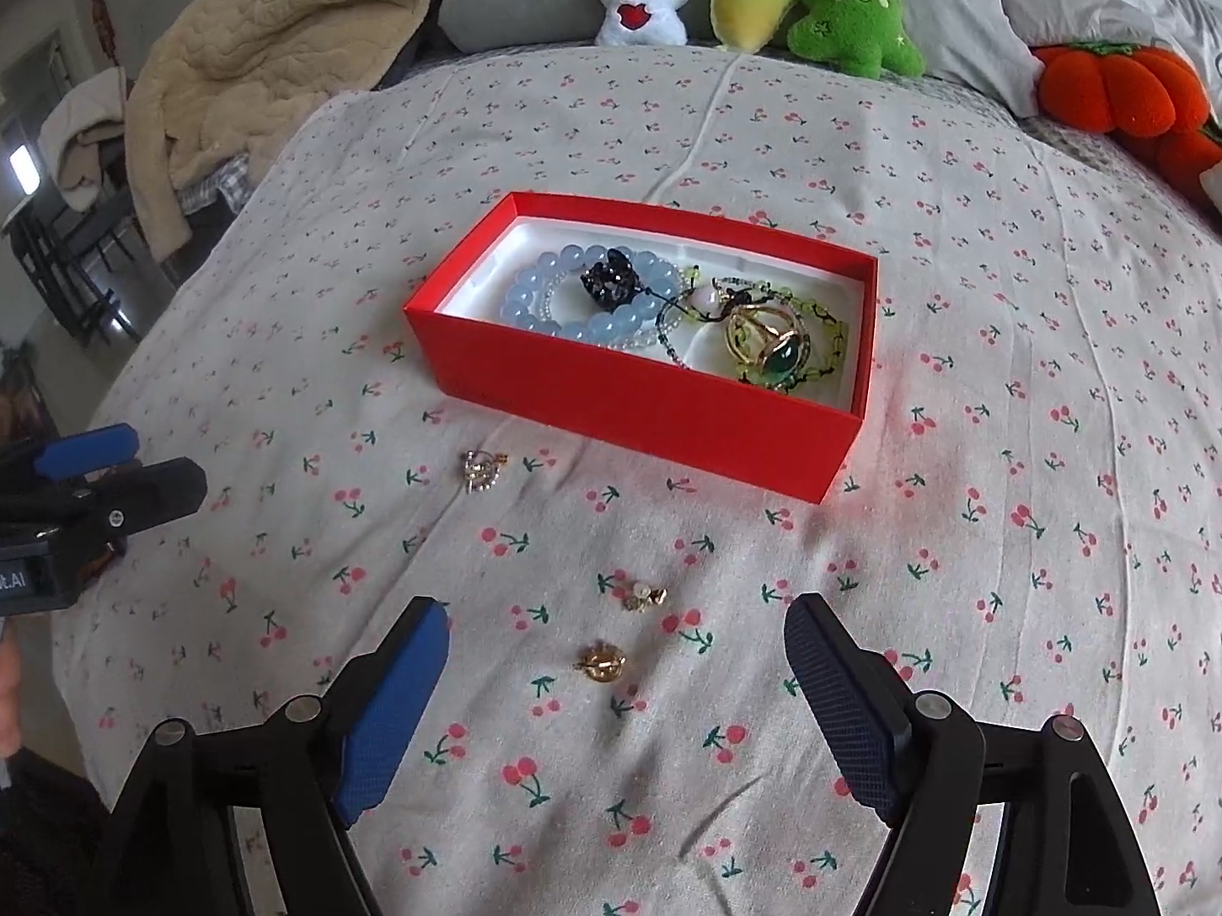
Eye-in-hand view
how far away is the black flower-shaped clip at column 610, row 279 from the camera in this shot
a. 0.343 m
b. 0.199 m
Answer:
b. 0.199 m
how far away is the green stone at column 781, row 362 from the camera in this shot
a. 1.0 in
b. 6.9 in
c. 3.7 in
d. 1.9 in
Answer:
b. 6.9 in
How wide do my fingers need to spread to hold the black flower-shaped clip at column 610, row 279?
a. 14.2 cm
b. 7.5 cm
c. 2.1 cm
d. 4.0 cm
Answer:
c. 2.1 cm
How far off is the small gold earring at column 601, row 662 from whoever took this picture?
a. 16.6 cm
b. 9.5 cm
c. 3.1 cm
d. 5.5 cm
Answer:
a. 16.6 cm
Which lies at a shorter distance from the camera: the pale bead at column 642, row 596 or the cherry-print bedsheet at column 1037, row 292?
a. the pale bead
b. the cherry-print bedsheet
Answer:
a. the pale bead
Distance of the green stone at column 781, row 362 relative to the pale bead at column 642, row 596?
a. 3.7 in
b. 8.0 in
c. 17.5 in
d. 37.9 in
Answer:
a. 3.7 in
